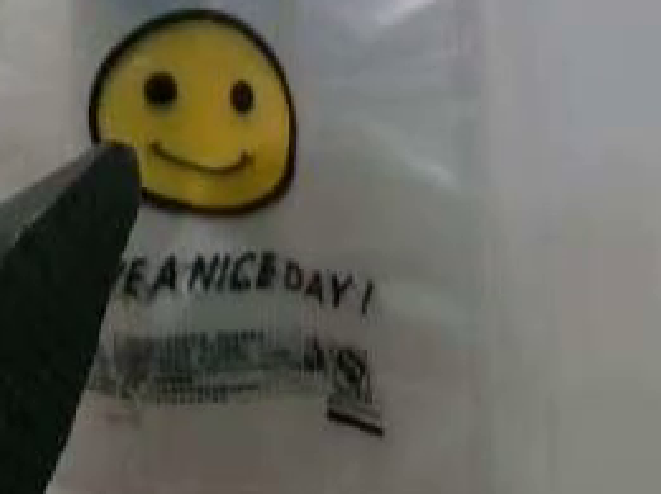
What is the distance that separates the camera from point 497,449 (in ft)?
1.53

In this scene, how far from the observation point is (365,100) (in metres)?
0.41

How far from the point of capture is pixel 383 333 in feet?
1.49

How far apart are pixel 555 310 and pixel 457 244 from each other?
6.6 centimetres

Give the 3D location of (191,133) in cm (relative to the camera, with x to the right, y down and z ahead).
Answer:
(-7.6, -4.8, 46.0)

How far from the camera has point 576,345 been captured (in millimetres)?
445

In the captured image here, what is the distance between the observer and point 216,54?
0.45 m

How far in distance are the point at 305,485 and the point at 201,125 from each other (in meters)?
0.17

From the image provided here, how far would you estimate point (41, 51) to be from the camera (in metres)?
0.47

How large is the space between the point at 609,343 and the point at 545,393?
4.1 cm

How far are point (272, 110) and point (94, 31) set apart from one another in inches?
4.24

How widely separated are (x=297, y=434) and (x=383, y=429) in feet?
0.18

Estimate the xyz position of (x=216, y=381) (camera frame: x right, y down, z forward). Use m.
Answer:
(-0.065, 0.057, 0.494)

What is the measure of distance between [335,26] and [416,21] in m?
0.04

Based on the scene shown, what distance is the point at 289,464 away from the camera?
0.50 meters

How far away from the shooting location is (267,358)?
0.48m

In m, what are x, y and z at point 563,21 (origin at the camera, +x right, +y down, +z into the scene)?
(0.118, -0.086, 0.404)

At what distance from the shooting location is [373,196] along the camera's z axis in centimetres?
43.0
